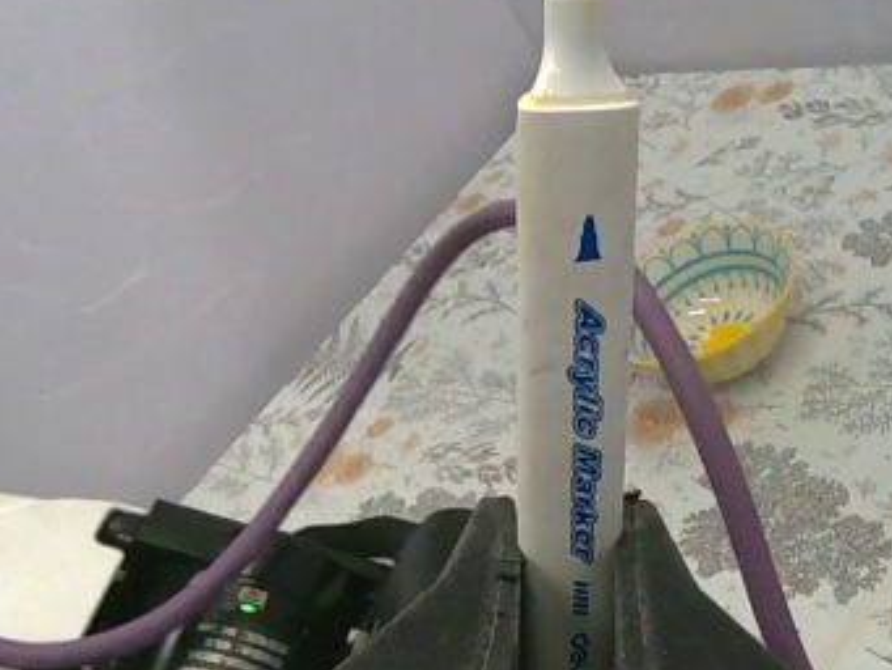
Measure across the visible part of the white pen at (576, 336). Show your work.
Physical size ≈ 1.2 cm
Edge pixels: (522, 336), (630, 336)
Apparent size = 630 − 522 = 108 px
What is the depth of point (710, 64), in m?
0.92
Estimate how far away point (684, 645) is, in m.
0.09
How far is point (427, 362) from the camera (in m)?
0.80
